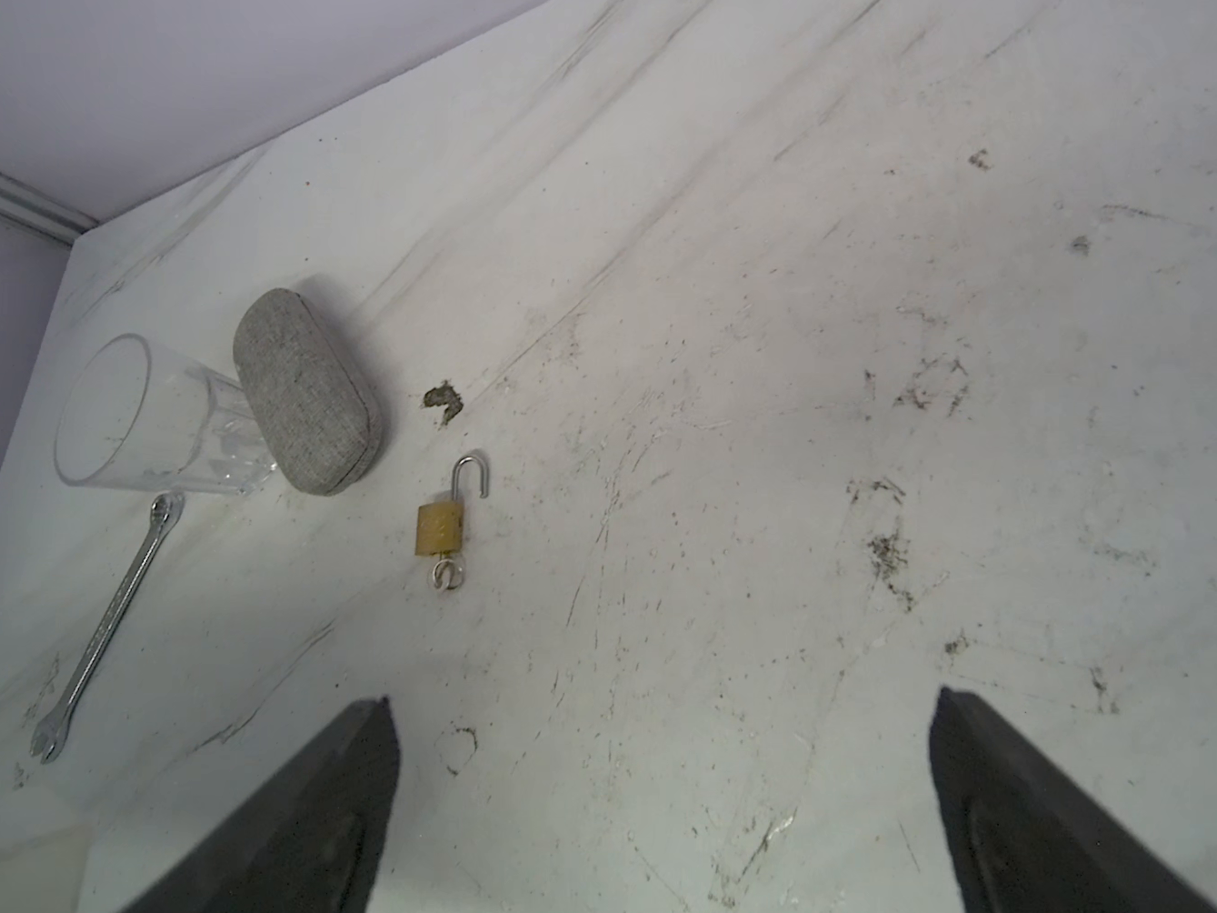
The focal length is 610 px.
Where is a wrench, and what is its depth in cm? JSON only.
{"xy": [166, 510], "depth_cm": 42.7}
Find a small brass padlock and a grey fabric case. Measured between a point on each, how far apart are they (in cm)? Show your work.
Small brass padlock: at (444, 514), depth ≈ 32.1 cm
Grey fabric case: at (312, 400), depth ≈ 35.4 cm
Gap in the image plane ≈ 10.4 cm
Depth gap = 35.4 - 32.1 = 3.3 cm
Straight-line distance = √(gap in the image plane² + depth gap²) = √(10.4² + 3.3²) = 10.9 cm
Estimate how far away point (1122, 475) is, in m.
0.22
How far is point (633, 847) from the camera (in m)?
0.24
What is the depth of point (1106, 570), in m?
0.21
